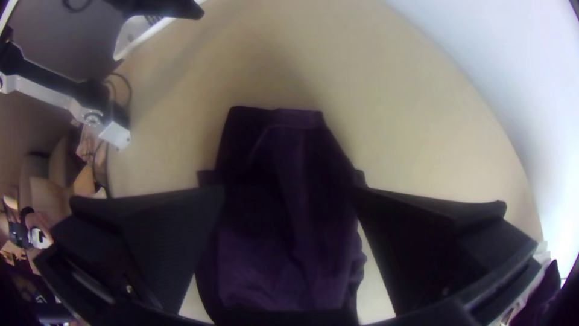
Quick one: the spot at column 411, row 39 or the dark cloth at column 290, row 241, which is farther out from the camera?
The spot at column 411, row 39

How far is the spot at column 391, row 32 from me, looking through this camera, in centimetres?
35.6 centimetres

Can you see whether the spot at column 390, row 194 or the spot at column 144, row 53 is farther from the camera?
The spot at column 144, row 53

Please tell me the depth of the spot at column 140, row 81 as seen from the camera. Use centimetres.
39.3 centimetres

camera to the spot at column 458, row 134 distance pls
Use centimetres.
26.9 centimetres

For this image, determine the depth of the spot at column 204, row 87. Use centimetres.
35.3 centimetres

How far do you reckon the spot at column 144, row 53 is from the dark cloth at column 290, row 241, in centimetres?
57.9 centimetres

